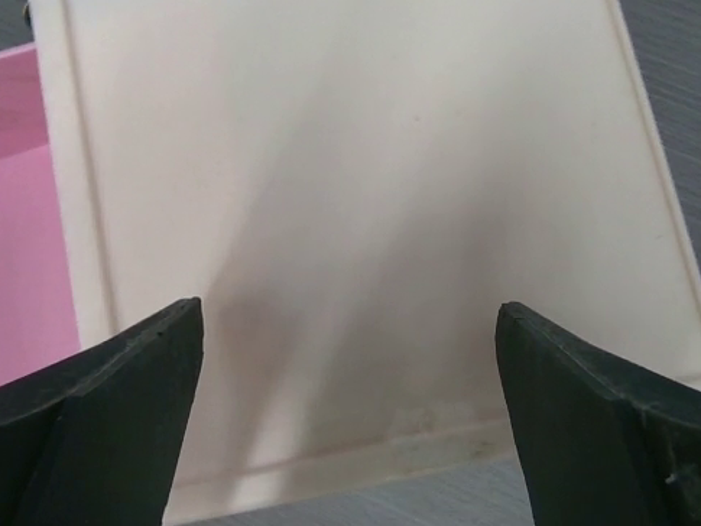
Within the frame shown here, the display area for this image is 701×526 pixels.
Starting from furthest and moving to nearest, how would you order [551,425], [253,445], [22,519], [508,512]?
[508,512] > [253,445] > [551,425] > [22,519]

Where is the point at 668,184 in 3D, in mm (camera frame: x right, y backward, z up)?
(87, -153, 22)

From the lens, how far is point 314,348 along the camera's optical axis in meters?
0.156

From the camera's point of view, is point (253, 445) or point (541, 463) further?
point (253, 445)

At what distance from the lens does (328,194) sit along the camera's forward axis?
15.9 centimetres

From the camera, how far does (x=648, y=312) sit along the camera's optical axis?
0.493 feet

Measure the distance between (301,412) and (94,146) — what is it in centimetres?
9.6

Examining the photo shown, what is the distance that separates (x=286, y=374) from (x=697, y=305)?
0.365 ft

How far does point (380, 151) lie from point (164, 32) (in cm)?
7.4

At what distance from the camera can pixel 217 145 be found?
0.533ft

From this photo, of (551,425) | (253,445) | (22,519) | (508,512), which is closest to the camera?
(22,519)

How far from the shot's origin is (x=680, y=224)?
15.2cm

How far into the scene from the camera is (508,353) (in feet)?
0.451

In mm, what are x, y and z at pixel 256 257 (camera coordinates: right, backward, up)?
(-26, -159, 1)

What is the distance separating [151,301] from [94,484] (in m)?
0.074

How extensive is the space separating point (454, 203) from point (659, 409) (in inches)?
3.53

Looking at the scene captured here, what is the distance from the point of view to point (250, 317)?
0.158 m

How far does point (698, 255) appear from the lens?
1.250 ft

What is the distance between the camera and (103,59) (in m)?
0.166

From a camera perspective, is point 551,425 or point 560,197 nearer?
point 551,425

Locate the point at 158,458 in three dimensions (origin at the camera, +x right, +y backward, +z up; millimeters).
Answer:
(-40, -119, -41)

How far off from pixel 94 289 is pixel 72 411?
0.083 metres
